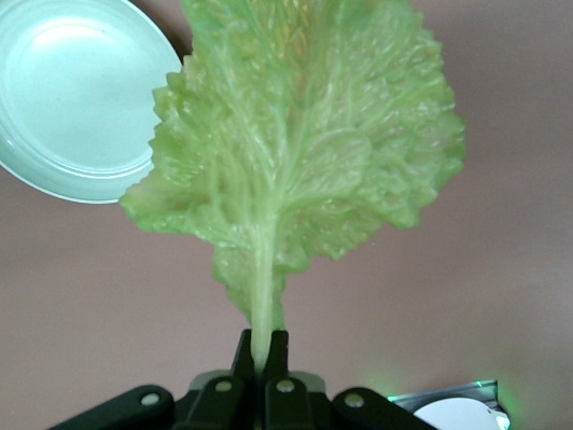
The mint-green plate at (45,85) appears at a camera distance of 37.3 centimeters.
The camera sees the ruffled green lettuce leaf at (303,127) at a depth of 12.5 centimeters.
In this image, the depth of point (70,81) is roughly 37.2 centimeters.
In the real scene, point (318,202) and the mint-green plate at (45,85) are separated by 34.7 centimeters, point to point.
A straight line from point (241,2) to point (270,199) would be 5.8 centimeters long.
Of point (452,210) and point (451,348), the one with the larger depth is point (451,348).
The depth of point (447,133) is 13.2 centimeters.
